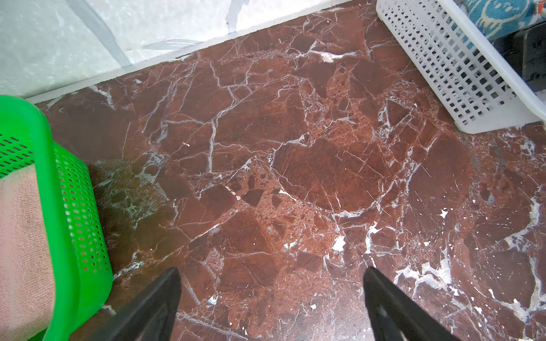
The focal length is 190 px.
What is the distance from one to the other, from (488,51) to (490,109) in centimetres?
7.3

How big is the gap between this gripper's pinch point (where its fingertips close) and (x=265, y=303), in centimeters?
17.5

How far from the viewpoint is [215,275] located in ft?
0.798

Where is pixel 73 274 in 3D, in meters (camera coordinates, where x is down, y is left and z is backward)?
(0.080, 0.163, -0.157)

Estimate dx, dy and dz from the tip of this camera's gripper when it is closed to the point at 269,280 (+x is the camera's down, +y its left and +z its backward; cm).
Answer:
(8.0, 0.3, -14.9)

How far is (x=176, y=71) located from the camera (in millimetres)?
328

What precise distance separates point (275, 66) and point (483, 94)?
0.995ft

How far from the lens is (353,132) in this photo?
303 millimetres

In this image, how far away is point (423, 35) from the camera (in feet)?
0.992

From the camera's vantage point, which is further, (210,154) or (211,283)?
(210,154)

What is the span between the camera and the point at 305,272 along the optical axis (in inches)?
9.70

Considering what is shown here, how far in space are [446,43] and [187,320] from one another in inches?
19.45

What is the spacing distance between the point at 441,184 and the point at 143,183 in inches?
17.09

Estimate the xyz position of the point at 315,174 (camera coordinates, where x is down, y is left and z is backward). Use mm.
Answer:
(6, -64, -283)

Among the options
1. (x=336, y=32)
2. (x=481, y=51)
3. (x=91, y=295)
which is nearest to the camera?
(x=91, y=295)

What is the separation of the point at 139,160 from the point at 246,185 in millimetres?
162

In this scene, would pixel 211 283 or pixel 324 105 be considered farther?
pixel 324 105

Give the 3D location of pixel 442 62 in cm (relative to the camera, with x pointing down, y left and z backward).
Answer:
(-15.5, -26.3, -29.6)

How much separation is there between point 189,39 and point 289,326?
457mm

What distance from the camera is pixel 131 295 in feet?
0.772

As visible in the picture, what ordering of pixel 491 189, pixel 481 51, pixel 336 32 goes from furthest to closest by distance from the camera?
pixel 336 32 → pixel 491 189 → pixel 481 51

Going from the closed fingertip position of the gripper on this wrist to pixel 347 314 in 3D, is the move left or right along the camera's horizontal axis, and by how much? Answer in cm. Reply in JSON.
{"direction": "right", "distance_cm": 9.2}

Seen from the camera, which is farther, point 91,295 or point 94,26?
point 94,26

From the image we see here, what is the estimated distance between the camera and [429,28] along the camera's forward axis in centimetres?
28.8

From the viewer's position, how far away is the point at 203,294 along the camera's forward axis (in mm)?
237

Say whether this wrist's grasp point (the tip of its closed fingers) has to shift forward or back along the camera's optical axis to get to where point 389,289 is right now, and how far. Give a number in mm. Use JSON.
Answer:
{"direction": "back", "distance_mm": 19}

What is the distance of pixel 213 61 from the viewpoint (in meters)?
0.335
